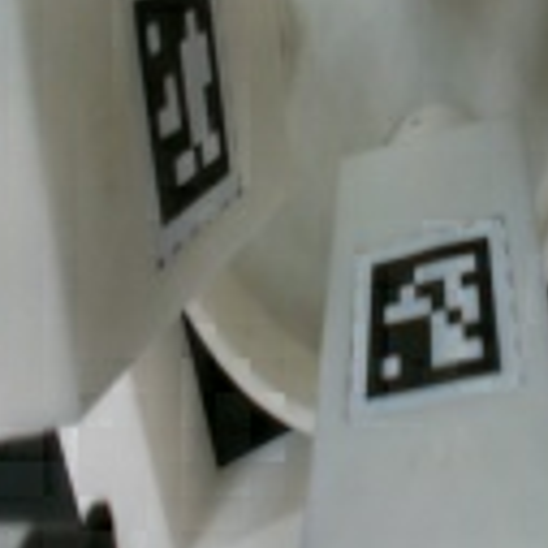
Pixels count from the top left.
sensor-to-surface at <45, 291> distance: 9.3 cm
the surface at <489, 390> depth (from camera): 9.2 cm
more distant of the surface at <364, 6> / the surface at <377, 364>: The surface at <364, 6>
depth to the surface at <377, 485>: 9.0 cm
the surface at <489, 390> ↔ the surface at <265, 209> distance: 5.6 cm
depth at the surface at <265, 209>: 13.6 cm
